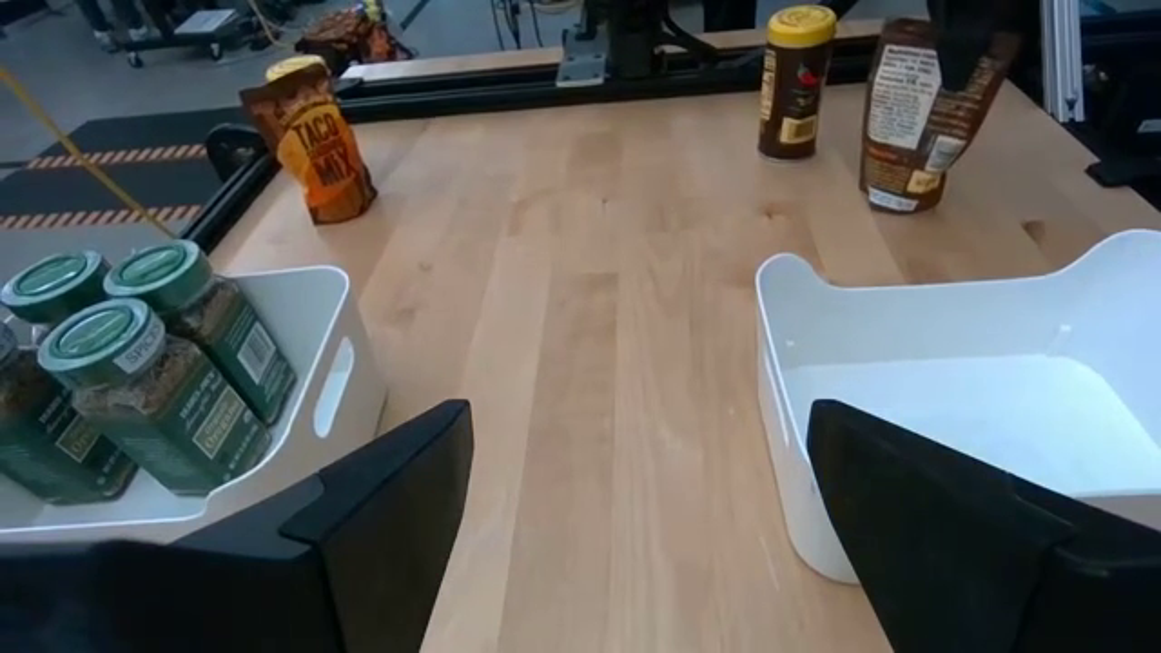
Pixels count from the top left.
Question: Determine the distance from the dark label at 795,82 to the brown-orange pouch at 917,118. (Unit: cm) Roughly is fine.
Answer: 10 cm

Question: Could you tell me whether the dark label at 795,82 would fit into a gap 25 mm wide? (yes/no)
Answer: no

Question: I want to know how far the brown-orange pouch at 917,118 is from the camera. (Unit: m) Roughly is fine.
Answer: 0.38 m

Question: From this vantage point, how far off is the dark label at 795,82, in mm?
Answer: 447 mm

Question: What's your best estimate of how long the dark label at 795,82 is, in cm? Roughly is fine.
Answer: 8 cm

